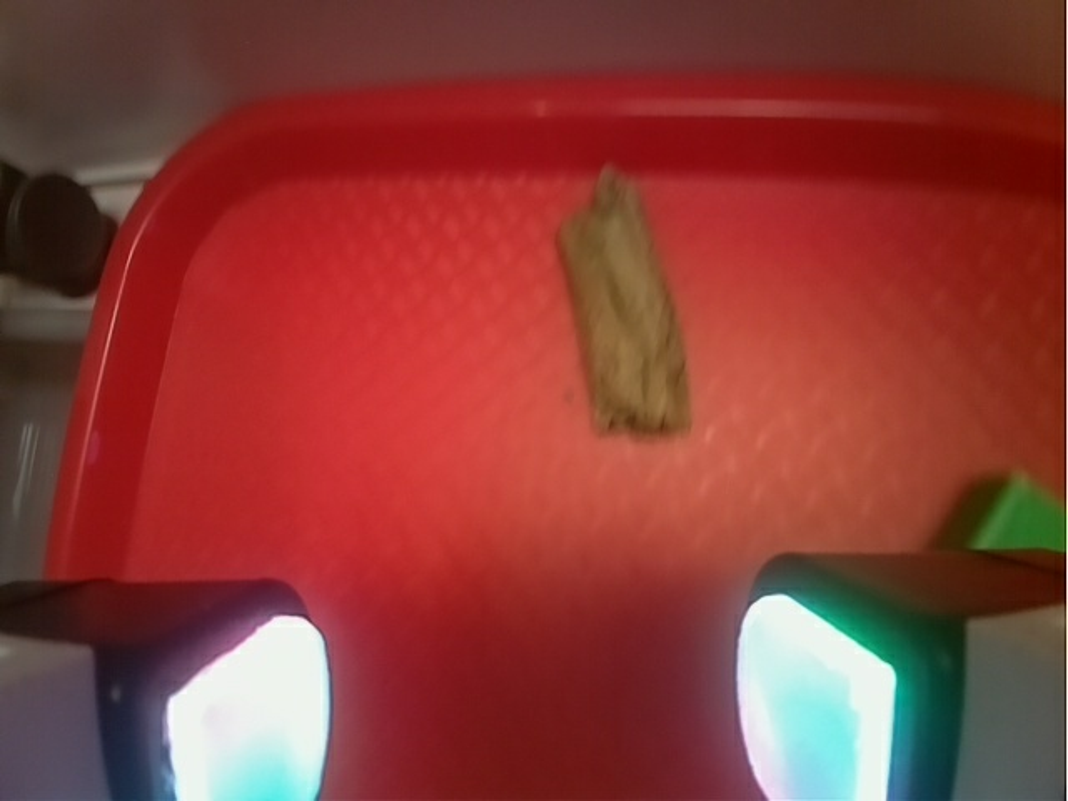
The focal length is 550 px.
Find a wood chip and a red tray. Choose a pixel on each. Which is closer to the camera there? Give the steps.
Wood chip: at (624, 316), depth ~ 13.0 cm
Red tray: at (334, 125), depth ~ 15.3 cm
Depths: 13.0 < 15.3
Answer: wood chip
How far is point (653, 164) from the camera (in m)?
0.14
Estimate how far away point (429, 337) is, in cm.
15.1
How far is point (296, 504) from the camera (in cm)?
15.3
